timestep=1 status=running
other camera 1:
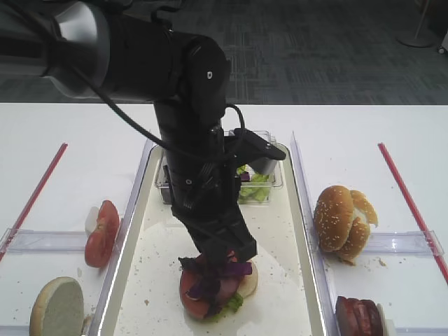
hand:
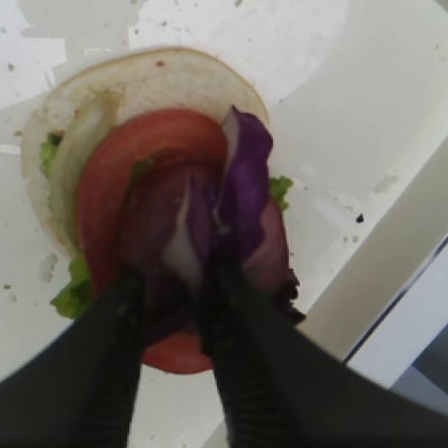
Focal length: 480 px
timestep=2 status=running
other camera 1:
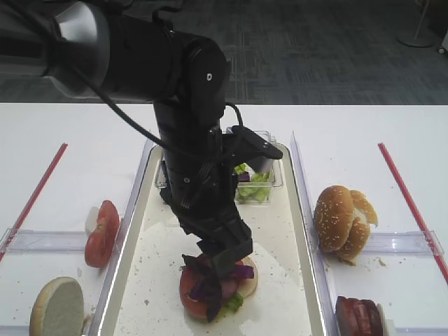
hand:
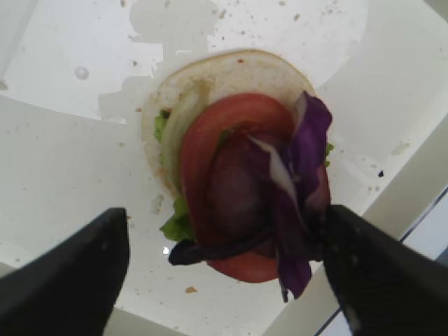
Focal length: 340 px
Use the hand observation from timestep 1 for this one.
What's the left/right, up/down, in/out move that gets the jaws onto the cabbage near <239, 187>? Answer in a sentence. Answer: You'd move 1.5 cm to the right, 2.5 cm up and 1.3 cm forward.
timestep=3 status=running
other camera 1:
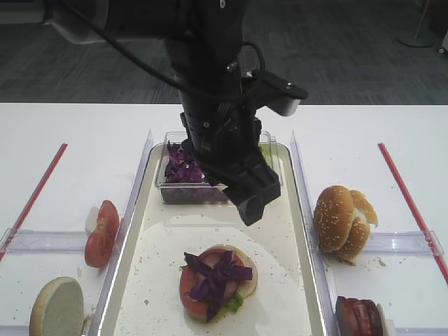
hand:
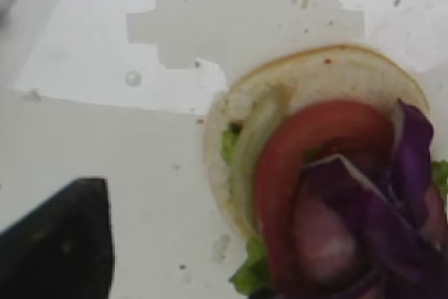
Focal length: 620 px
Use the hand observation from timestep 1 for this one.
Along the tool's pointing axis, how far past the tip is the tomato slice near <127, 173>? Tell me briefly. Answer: 3.5 cm along the approach axis.
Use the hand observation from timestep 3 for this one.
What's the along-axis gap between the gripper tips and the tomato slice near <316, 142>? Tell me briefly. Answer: 9.1 cm from the fingertips.
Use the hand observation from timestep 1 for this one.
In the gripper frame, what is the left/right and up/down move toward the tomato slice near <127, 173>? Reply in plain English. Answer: Needs 1.6 cm to the left and 2.1 cm up to point at the tomato slice near <127, 173>.
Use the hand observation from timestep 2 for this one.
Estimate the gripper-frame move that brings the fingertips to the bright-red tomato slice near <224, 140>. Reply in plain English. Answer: Estimate: 0.1 cm to the left, 2.1 cm up and 3.6 cm forward.
